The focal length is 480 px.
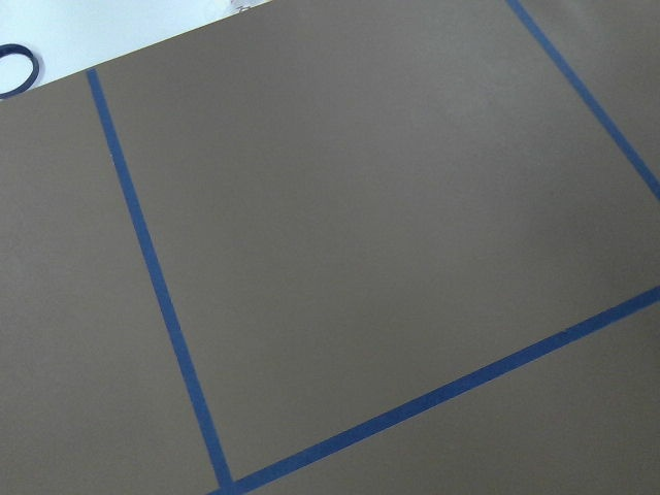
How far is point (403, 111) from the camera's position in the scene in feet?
1.407

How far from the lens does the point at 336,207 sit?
0.401 metres

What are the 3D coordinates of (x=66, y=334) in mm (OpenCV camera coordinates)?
(-207, 67, 376)

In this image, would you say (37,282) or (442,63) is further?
(442,63)

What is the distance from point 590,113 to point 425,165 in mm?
155

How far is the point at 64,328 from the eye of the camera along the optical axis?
0.377m

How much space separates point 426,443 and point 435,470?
0.018m

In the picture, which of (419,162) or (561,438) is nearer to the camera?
(561,438)

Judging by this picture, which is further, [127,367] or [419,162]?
[419,162]

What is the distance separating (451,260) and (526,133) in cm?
13.7

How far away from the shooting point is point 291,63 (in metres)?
0.452

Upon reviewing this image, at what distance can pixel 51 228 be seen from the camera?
1.332 ft

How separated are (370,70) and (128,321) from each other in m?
0.305

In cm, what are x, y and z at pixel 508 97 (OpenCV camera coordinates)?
(16.0, -13.6, 42.9)

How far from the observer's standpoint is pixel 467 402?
347mm

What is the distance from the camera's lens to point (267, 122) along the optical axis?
432mm

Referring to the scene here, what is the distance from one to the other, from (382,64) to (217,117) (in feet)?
0.526

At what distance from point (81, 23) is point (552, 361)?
644 mm

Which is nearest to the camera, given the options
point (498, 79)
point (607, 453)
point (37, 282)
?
point (607, 453)

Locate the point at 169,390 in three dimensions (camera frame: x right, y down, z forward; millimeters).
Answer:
(-120, 106, 359)

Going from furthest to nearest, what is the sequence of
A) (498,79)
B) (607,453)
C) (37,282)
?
(498,79) > (37,282) > (607,453)

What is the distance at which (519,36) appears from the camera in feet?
1.477

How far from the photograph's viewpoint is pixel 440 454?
337 millimetres
